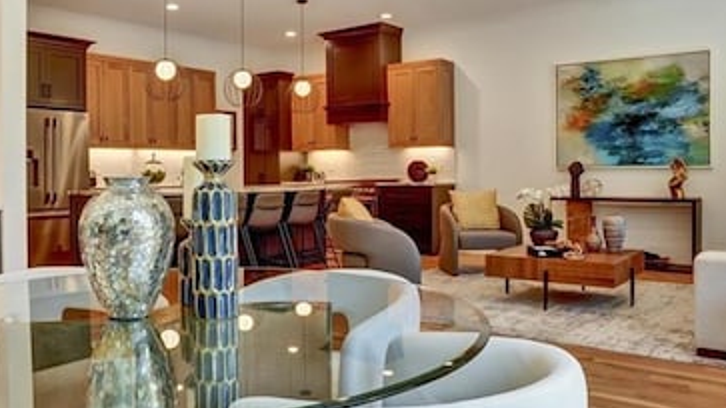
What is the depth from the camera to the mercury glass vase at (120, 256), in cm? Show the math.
Edge pixels: (126, 176), (126, 319)
True span across the view ≈ 35.7 cm
Apparent span = 319 - 176 = 143 px
Focal length ≈ 670 px
Distance from the camera = focal length * true span / apparent span = 670 * 35.7 / 143 = 167.3 cm
